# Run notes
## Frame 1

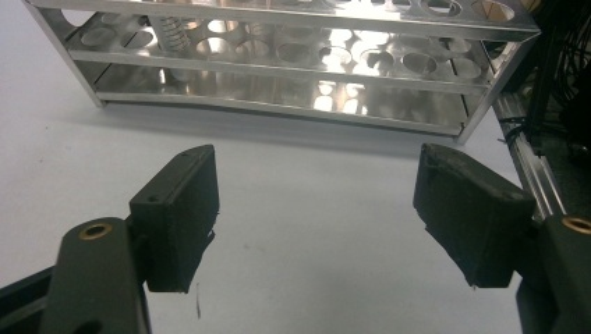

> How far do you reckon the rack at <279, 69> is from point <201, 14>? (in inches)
1.8
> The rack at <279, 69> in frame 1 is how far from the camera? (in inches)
6.3
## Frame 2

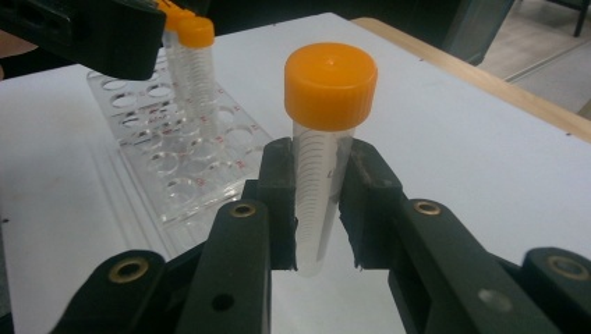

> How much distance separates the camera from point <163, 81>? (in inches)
8.8
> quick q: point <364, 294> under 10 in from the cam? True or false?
true
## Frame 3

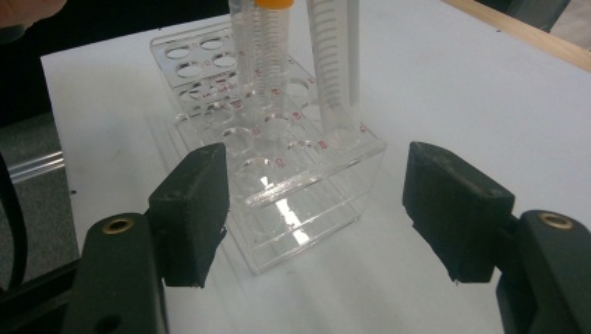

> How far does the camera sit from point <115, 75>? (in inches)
11.8
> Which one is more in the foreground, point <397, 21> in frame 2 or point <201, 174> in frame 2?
point <201, 174> in frame 2
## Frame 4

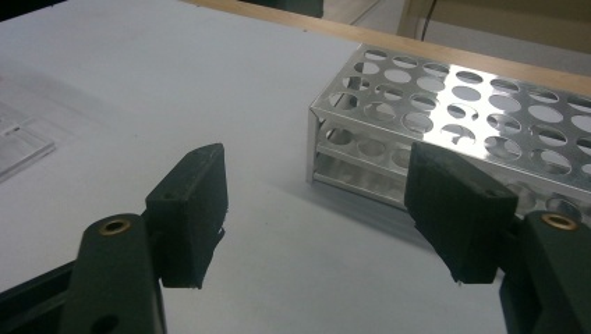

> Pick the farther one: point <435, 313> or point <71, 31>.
point <71, 31>
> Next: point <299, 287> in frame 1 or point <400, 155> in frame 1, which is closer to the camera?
point <299, 287> in frame 1
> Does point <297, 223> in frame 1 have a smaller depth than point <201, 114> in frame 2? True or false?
true
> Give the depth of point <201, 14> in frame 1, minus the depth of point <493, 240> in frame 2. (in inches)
-3.4
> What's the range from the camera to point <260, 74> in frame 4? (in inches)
13.9
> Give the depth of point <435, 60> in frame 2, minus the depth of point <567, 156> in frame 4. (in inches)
12.4
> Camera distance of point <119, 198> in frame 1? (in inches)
6.3
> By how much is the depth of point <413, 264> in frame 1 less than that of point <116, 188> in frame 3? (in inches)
2.9
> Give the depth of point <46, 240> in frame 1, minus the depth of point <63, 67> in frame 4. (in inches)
-8.2
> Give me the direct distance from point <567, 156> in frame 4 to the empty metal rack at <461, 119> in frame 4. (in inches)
2.2
